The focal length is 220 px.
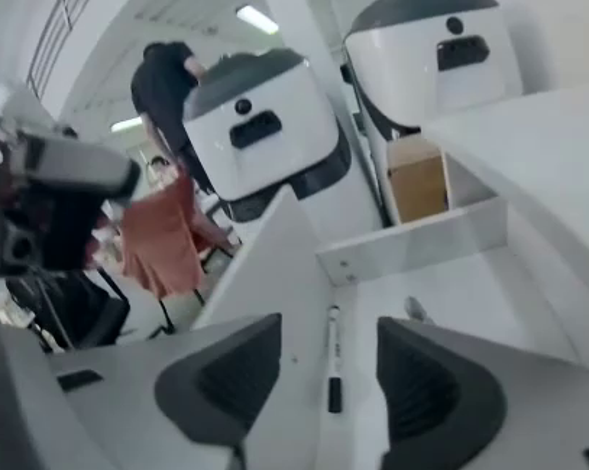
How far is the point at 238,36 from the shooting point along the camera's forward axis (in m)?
2.66

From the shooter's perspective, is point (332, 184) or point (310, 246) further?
point (332, 184)

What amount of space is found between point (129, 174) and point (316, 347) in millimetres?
253

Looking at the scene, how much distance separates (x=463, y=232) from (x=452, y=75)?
1.578 feet

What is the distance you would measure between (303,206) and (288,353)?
0.58 metres

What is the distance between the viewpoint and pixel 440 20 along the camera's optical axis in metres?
0.32

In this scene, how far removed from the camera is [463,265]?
0.26m

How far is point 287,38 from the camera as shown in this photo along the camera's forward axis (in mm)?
983

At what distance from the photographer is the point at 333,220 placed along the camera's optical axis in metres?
0.78

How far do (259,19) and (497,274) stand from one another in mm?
3459

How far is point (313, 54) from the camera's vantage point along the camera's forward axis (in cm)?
100.2

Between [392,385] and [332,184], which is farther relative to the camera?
[332,184]

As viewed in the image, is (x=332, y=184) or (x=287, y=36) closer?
(x=332, y=184)

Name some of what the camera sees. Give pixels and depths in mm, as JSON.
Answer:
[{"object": "marker", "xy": [333, 385], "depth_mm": 226}]

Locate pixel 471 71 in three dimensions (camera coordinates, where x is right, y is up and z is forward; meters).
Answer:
(0.464, 0.438, 0.370)

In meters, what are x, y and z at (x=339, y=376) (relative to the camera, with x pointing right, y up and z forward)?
(0.049, -0.172, 0.239)

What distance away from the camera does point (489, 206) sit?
217mm

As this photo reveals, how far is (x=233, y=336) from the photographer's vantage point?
0.291 feet
